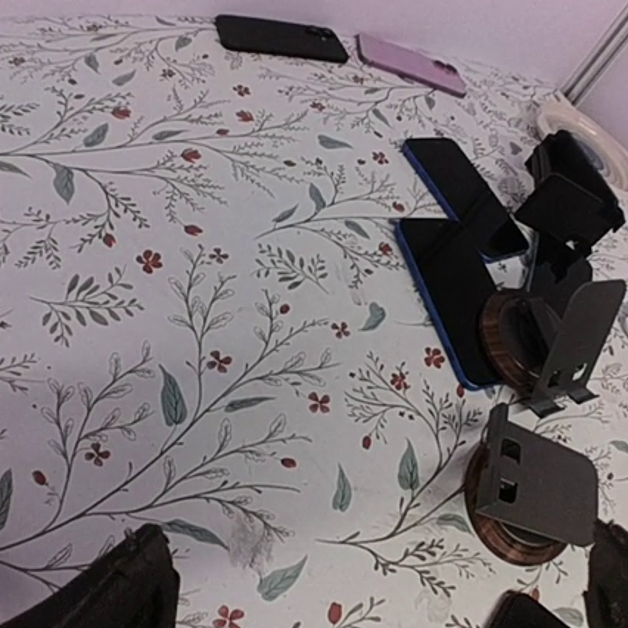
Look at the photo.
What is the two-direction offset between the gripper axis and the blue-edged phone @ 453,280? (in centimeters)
right by 5.5 centimeters, down by 6.0 centimeters

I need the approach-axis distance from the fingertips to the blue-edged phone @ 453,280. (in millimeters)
288 millimeters

